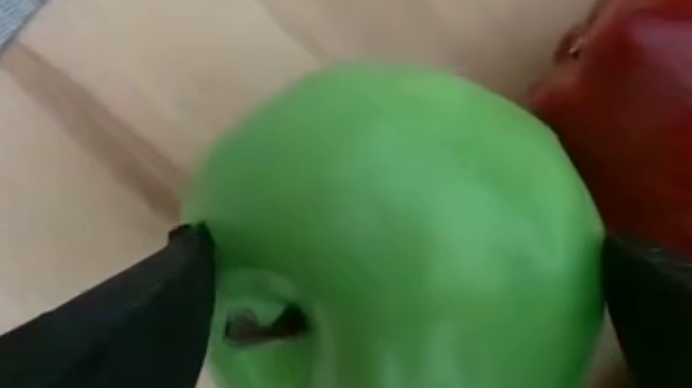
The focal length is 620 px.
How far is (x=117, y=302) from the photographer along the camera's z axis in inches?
3.07

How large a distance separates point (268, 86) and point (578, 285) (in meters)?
0.090

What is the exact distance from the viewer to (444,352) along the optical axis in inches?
3.65

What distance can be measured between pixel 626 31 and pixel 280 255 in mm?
85

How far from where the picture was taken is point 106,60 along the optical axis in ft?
0.482

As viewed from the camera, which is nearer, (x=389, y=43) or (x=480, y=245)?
(x=480, y=245)

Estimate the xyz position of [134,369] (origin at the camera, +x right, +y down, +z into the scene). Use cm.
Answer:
(-2.6, 2.1, 7.7)

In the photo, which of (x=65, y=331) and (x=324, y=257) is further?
(x=324, y=257)

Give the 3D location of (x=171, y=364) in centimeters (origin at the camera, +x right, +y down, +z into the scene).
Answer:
(-2.4, 2.3, 8.8)

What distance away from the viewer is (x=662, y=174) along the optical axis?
123mm

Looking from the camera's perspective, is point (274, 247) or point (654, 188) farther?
point (654, 188)

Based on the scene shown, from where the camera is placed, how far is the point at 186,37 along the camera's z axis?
150mm

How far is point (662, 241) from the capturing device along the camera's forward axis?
125 millimetres

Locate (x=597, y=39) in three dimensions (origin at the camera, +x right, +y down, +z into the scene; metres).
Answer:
(0.054, -0.033, 0.130)

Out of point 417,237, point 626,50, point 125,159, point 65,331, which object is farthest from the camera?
point 125,159

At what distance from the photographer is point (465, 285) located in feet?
0.303

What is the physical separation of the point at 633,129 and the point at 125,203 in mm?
118

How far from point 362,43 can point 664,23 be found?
0.234ft

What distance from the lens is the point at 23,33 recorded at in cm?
14.2

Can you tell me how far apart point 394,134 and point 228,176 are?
0.099ft

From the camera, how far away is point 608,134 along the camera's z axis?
12.8 centimetres

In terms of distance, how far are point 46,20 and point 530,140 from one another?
11.3cm

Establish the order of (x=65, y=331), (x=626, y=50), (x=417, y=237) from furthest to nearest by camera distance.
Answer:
1. (x=626, y=50)
2. (x=417, y=237)
3. (x=65, y=331)
